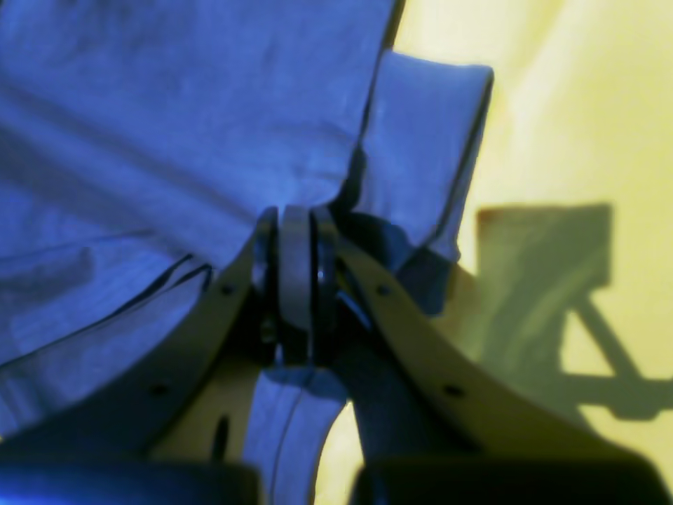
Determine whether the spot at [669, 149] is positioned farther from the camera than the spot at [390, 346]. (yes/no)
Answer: yes
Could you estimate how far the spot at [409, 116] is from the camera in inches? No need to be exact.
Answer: 5
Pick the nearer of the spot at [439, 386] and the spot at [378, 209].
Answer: spot at [439, 386]
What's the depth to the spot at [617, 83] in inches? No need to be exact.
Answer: 5
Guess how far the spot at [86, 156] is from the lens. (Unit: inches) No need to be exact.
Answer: 6
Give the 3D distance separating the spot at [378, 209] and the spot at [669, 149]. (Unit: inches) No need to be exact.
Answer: 4
